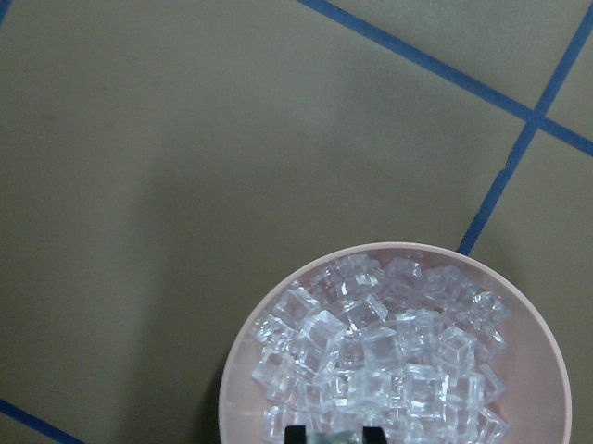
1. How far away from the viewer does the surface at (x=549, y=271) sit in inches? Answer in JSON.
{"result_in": 13.2}
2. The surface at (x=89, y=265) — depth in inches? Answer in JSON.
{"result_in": 13.5}
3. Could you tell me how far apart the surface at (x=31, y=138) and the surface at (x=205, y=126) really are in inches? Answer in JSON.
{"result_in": 5.5}
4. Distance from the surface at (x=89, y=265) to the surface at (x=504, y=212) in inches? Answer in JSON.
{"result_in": 13.1}
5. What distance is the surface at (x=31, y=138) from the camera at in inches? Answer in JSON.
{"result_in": 13.3}
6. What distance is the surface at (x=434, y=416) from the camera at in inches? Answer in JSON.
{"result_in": 11.1}
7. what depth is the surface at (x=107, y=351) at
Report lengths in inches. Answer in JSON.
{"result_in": 13.7}
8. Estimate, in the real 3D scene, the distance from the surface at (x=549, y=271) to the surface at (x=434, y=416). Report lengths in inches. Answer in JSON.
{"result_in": 5.9}
